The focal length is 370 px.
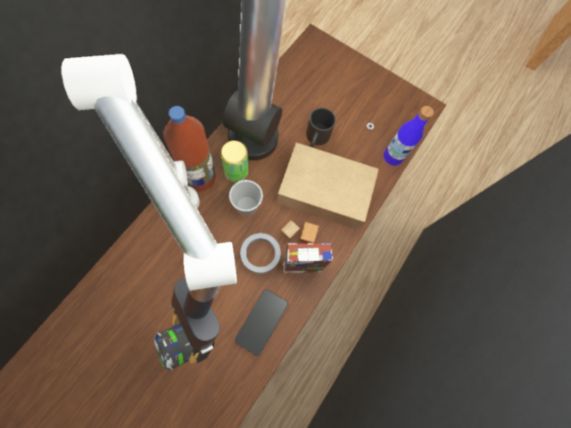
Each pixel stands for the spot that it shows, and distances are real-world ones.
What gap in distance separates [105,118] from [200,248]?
0.639 feet

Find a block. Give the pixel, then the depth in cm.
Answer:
(289, 231), 94.9 cm

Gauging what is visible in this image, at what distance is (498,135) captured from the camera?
6.943ft

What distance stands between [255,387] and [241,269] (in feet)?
0.92

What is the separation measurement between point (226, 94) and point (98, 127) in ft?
2.01

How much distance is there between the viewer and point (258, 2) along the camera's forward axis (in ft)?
2.13

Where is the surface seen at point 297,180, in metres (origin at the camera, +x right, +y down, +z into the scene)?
(0.031, -0.087, 0.966)

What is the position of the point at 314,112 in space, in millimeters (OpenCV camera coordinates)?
(81, -284, 1038)

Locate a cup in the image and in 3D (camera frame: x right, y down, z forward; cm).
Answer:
[245, 197], at (-10.9, -4.5, 101.5)

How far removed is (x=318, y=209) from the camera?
3.158 ft

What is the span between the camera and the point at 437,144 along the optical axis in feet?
6.79

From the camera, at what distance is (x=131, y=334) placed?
0.89 m

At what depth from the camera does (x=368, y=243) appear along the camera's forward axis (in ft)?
6.10

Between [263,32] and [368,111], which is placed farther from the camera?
[368,111]

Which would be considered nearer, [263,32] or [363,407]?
[263,32]

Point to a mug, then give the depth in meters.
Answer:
[320, 122], 1.098 meters

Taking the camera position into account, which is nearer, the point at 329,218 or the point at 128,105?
the point at 128,105

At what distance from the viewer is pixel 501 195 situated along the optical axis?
46.82 inches

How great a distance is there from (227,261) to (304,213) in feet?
1.78

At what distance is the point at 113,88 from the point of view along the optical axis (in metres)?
0.43
